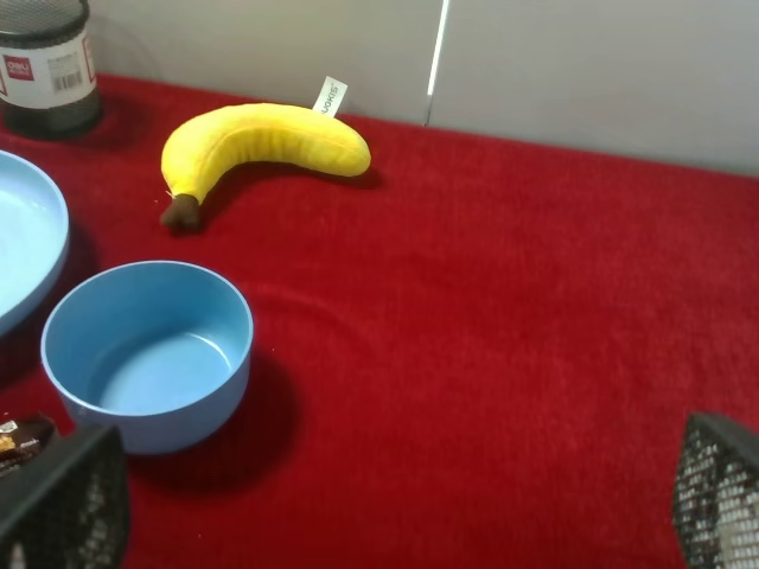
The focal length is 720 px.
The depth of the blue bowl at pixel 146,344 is 46.0 cm.
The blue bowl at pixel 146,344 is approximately 10.7 cm in width.
